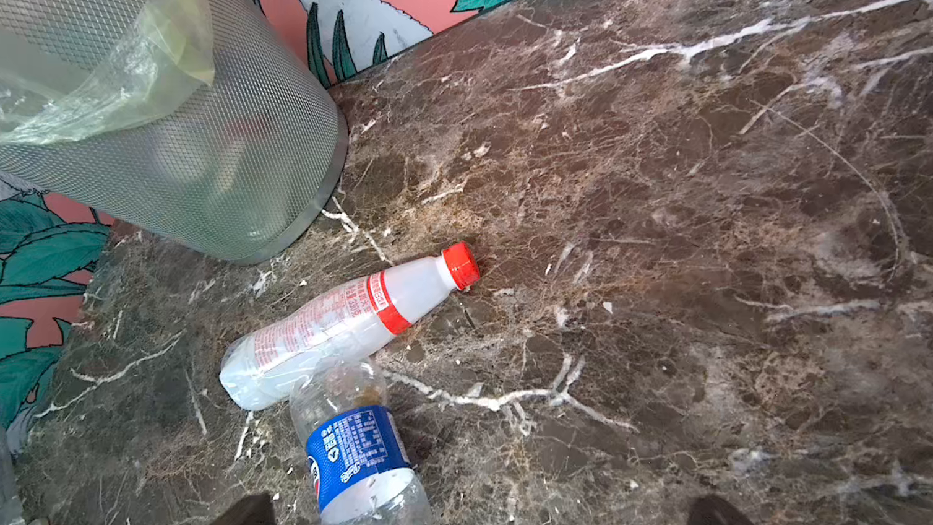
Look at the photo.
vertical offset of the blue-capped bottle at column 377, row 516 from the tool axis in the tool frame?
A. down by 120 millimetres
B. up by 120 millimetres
A

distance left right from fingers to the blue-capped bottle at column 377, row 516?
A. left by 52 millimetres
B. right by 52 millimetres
A

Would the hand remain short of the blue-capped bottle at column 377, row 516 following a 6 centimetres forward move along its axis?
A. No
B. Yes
B

